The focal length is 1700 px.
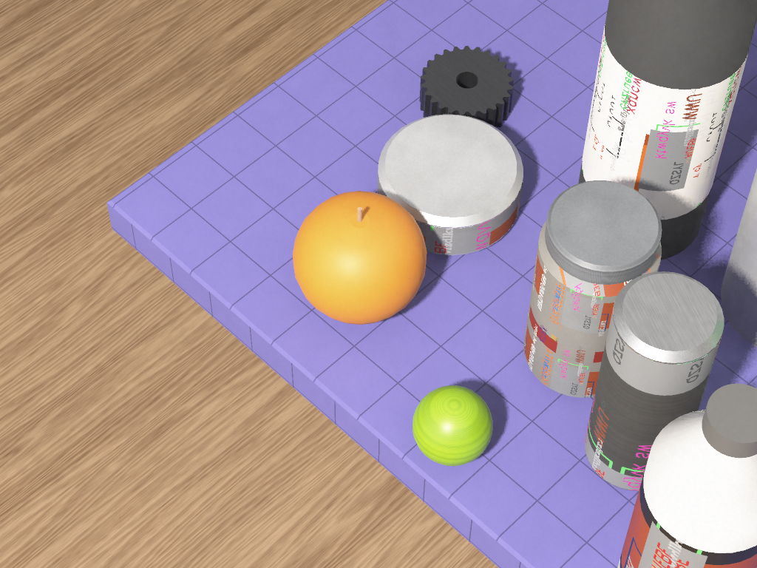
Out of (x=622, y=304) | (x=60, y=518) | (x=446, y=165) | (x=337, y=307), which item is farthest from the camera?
(x=60, y=518)

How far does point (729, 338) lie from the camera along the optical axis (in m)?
0.961

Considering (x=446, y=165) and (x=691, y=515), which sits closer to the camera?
(x=691, y=515)

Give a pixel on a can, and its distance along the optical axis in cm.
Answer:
[454, 181], 98.0 cm

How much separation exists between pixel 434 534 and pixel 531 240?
3.250ft

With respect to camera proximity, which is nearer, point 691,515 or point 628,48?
point 691,515

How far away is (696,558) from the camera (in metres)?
0.779

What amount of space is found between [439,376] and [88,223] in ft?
4.328

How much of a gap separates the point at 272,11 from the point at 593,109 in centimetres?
153.1

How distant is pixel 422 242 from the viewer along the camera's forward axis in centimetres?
93.7

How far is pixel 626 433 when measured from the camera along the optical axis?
85.6 centimetres

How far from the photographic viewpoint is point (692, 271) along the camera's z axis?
98.7cm

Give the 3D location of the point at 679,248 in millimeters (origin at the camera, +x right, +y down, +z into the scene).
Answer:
(176, -21, 990)

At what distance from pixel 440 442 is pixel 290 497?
1.103 meters

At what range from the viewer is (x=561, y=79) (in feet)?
3.520

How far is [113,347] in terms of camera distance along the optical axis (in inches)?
81.95

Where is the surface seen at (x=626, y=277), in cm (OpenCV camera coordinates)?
(12.4, -0.3, 84.5)

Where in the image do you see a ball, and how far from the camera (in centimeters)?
(452, 425), 88.0 centimeters

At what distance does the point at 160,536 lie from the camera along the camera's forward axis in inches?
76.15
